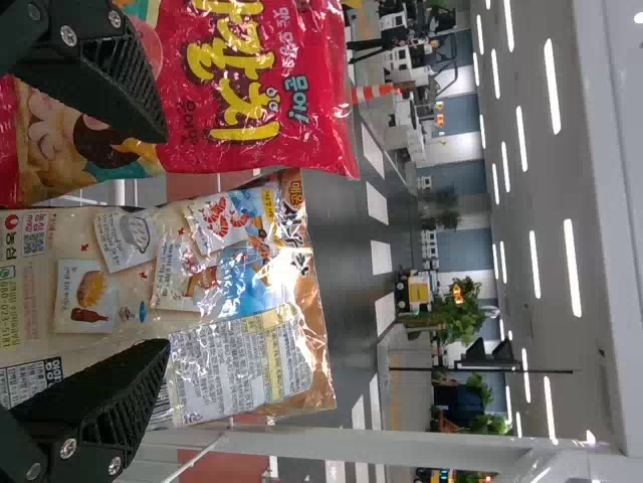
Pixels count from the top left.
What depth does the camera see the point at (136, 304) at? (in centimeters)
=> 22.1 centimeters
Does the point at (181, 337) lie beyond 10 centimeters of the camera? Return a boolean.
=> true
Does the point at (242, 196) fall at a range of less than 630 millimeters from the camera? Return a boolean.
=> true
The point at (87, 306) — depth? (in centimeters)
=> 21.5 centimeters
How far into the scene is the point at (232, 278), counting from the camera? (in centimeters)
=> 24.2 centimeters
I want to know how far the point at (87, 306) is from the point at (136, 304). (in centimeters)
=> 2.5 centimeters
